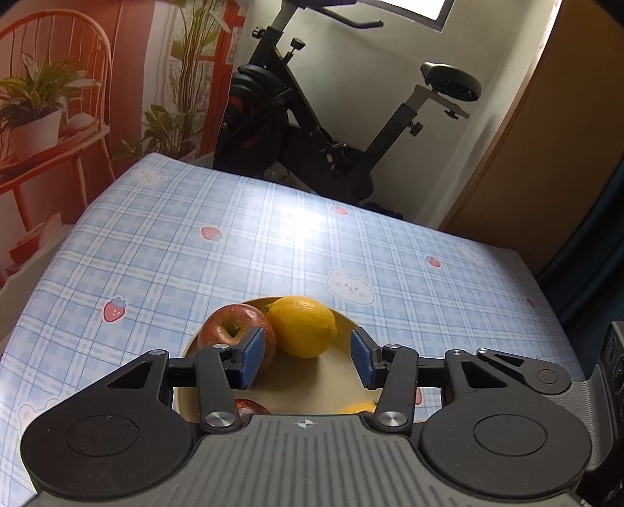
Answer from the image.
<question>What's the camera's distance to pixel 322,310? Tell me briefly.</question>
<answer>Roughly 24.2 centimetres from the viewpoint.</answer>
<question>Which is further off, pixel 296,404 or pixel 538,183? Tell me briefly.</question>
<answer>That's pixel 538,183.</answer>
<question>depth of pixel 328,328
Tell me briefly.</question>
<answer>That's 23.7 centimetres.</answer>
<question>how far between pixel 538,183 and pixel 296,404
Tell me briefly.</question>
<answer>Roughly 66.2 centimetres.</answer>
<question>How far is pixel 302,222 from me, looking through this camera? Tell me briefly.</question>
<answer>40.9 centimetres from the camera.</answer>
